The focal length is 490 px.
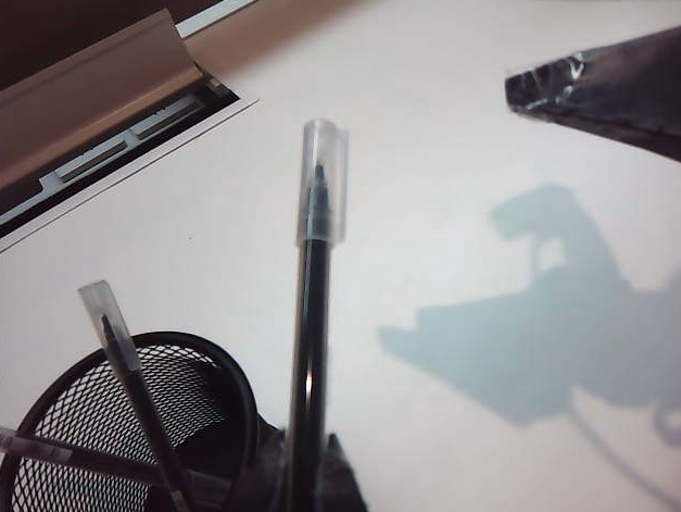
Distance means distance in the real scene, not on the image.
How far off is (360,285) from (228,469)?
0.13 m

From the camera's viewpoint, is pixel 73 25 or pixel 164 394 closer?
pixel 164 394

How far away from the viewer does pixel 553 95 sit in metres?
0.14

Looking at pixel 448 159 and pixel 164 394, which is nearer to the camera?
pixel 164 394

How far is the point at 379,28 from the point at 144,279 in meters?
0.32

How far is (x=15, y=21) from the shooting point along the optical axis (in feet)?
1.37

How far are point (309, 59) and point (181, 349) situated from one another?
0.36 metres

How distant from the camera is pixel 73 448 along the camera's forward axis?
18.3 cm

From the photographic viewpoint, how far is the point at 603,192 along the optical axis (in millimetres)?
318

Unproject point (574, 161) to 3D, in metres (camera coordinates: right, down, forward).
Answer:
(0.161, -0.065, 0.337)

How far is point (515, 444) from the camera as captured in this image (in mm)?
239

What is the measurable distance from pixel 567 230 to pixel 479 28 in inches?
9.48

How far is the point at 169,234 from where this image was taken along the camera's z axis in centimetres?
36.3

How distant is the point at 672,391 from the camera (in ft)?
0.79

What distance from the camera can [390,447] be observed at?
248mm

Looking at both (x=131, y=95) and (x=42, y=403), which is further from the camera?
(x=131, y=95)

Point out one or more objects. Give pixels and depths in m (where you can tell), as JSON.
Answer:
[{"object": "pen", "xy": [313, 321], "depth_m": 0.111}, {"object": "mesh container", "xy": [126, 429]}]

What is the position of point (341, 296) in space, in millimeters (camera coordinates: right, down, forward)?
(1, 25, 306)
